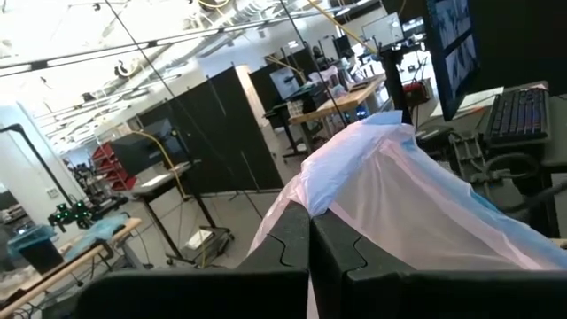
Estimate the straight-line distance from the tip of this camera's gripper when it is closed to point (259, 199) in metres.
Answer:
3.878

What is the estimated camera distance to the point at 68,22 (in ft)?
10.104

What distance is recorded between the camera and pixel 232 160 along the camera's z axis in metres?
3.872

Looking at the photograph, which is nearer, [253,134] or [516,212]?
[516,212]

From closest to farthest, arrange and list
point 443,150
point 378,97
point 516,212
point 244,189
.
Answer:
point 516,212 → point 443,150 → point 378,97 → point 244,189

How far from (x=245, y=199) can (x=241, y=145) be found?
0.892 m

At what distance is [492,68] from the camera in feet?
4.262

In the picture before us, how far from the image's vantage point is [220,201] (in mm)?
4538

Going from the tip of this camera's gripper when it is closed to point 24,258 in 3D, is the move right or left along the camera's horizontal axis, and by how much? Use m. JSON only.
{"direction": "left", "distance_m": 1.828}

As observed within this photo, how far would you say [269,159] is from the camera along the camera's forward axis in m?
3.666

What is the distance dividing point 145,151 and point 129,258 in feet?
3.245

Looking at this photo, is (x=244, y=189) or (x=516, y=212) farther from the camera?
(x=244, y=189)

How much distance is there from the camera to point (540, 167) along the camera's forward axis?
2.861 ft

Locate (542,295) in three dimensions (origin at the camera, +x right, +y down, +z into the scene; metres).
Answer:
(0.032, 0.017, 0.036)

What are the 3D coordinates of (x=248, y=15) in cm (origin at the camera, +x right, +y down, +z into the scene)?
(-61.5, -240.5, 466.4)

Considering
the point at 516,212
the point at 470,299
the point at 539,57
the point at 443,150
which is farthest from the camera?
the point at 539,57

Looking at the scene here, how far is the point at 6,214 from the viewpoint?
7.902 ft

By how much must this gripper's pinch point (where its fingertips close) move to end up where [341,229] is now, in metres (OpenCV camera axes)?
(0.005, -0.001, -0.033)

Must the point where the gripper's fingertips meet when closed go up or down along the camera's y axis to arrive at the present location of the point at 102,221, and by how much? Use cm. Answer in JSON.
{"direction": "down", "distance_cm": 45.7}

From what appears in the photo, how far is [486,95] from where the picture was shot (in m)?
1.268

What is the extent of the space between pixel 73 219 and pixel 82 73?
1713 millimetres

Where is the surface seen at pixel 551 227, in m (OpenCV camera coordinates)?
(0.892, 0.217, 0.953)

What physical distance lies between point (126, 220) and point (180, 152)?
34.75 inches

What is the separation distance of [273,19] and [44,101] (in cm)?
346.6

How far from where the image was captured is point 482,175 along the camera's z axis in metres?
0.443

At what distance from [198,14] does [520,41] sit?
13.500 feet

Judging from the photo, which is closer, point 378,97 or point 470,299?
point 470,299
